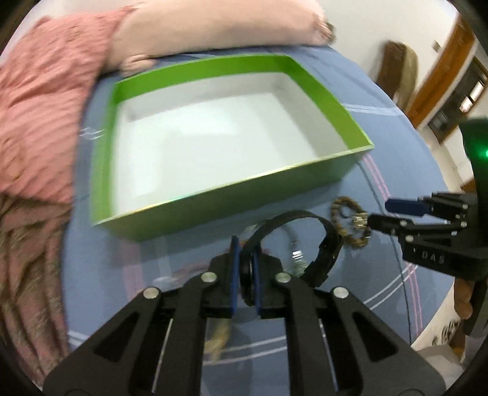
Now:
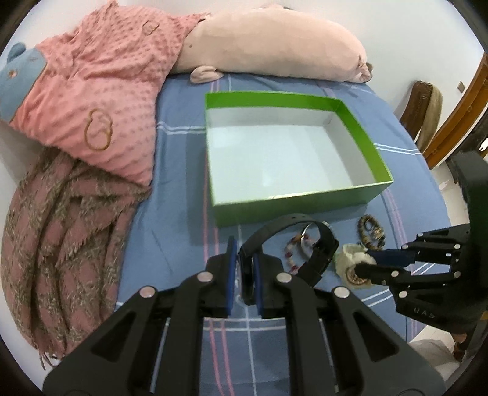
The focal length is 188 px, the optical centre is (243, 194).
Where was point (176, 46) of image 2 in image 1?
[102, 44]
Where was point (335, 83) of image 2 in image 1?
[291, 47]
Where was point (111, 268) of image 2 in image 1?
[52, 298]
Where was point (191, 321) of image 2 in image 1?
on the gripper
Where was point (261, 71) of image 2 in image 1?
[197, 46]
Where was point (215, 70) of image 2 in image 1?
[147, 58]
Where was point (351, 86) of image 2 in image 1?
[310, 49]
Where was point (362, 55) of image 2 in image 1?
[318, 12]
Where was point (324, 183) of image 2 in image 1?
[275, 161]
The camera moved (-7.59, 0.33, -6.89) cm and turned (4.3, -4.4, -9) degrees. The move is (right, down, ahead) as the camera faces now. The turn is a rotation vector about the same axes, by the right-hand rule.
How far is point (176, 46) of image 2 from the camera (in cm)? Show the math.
In image 1: (102, 44)
Lens distortion: too large to triangulate
Depth ~ 33.8 cm
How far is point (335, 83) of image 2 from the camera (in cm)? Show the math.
In image 1: (291, 47)
Lens distortion: too large to triangulate
Depth ~ 51.6 cm
